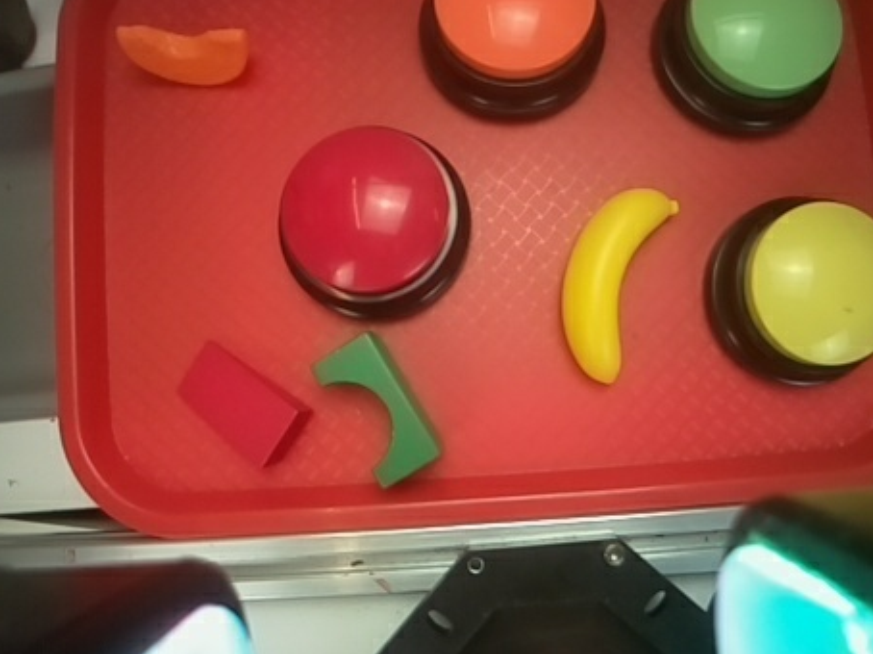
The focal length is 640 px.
So in this shot, is the tray at x=487, y=468 right or left of the slice?
Answer:
right
Quick check: is the slice too wide for fingers that open to 50mm? True or false?
Answer:
false
The slice doesn't move. Which direction in the frame, up or down, does the tray at x=487, y=468 have to travel to reach it?
Answer:
up
